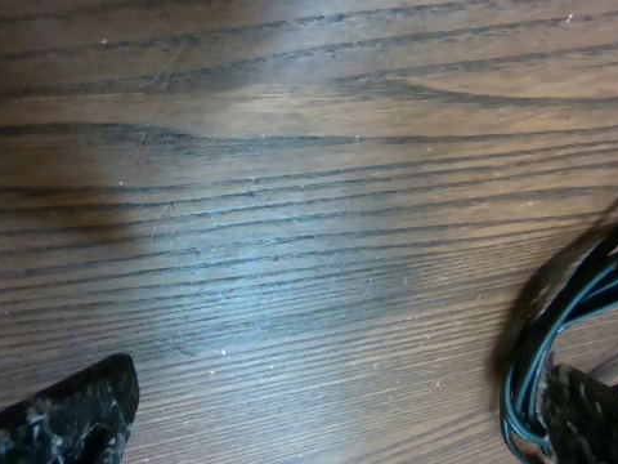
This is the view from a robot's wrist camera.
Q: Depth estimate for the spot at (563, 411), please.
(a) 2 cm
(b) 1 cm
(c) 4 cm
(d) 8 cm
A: d
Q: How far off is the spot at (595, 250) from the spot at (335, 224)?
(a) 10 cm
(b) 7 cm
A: a
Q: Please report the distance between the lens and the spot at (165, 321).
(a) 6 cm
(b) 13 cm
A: b
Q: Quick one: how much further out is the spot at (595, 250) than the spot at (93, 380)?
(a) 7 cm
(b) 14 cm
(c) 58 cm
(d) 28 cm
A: a
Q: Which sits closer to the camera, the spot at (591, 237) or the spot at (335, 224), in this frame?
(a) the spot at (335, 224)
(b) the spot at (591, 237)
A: a
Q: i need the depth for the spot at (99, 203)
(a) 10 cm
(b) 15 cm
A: a
